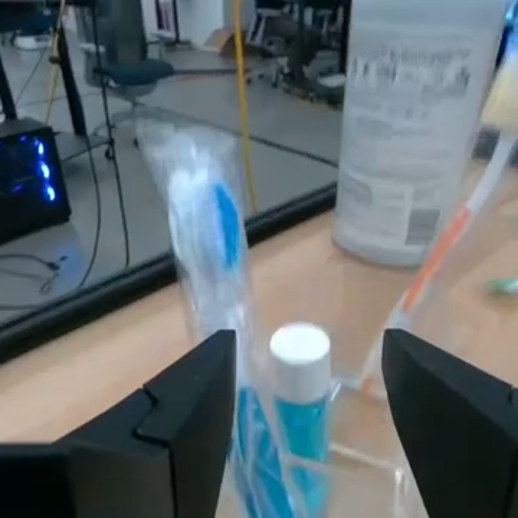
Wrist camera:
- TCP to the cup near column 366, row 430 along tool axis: 0.110 m
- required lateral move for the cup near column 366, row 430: right
